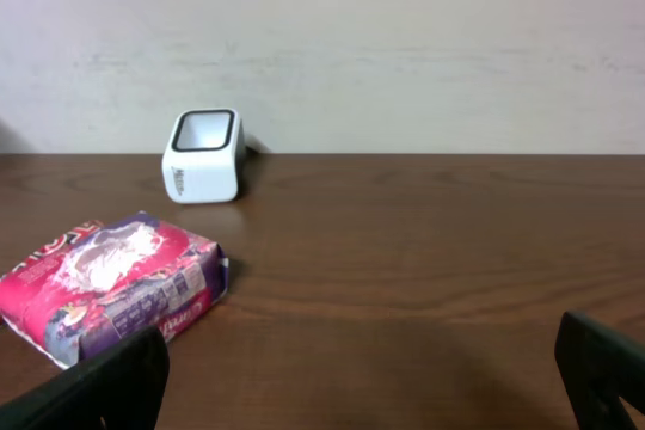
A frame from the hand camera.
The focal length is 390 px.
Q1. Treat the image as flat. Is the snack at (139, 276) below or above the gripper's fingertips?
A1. above

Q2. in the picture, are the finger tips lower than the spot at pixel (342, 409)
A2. no

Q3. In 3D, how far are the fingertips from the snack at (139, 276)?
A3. about 24.5 centimeters

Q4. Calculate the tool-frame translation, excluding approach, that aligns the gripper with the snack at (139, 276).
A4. left by 15.8 centimeters, down by 8.9 centimeters

